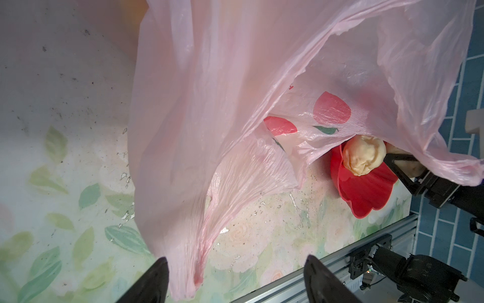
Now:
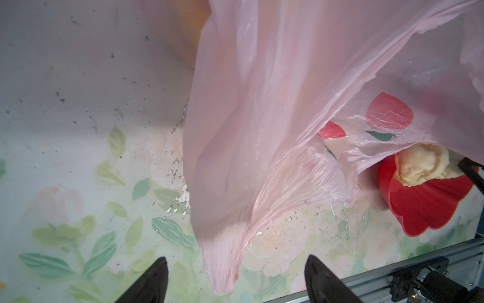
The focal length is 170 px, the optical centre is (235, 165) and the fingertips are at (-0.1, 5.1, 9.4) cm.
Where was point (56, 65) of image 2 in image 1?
out of view
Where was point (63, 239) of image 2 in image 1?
out of view
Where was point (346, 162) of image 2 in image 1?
[297, 155]
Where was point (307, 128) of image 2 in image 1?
[250, 118]
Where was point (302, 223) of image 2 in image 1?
[267, 217]
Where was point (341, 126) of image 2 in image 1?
[293, 123]
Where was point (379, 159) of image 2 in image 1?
[325, 151]
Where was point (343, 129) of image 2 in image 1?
[295, 125]
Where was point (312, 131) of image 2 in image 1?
[255, 120]
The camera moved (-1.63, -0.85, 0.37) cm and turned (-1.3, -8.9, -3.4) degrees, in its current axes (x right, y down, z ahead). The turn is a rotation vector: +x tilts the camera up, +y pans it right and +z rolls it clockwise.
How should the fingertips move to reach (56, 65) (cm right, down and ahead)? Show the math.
Match in image 1: out of view, so can't triangulate
Depth ~ 15.9 cm
Right of the camera ~ -16.8 cm
Down from the camera ~ -8.9 cm
From the fingertips = (right, down, depth) - fingertips = (-16.8, -8.9, 15.9) - (-0.1, 5.1, 9.4) = (-16.7, -14.0, 6.5) cm
Between the fingers? no
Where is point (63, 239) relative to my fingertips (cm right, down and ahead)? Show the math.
Match in image 1: out of view, so can't triangulate
Depth ~ 18.4 cm
Right of the camera ~ -18.7 cm
Down from the camera ~ 7.4 cm
From the fingertips = (right, down, depth) - fingertips = (-18.7, 7.4, 18.4) - (-0.1, 5.1, 9.4) = (-18.6, 2.3, 9.0) cm
Between the fingers? no
